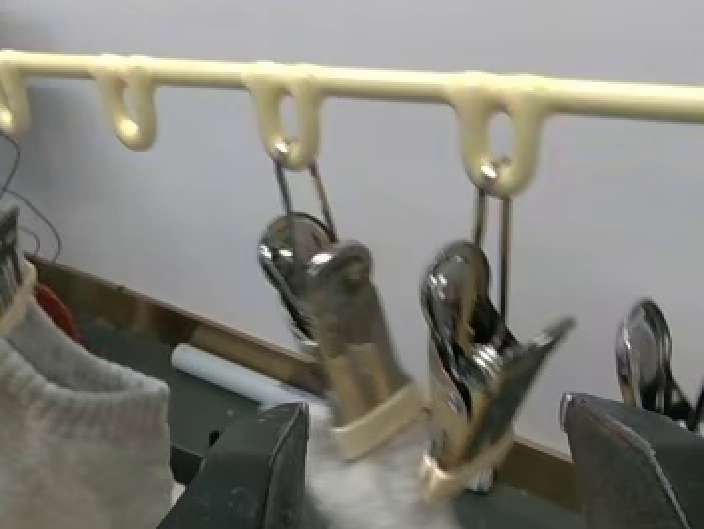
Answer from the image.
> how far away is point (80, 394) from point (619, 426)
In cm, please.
19.3 centimeters
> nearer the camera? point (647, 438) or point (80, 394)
point (647, 438)
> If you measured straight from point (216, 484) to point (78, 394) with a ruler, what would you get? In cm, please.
17.8 centimeters
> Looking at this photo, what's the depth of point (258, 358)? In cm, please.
133.4 centimeters
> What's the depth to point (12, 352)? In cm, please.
23.0 centimeters
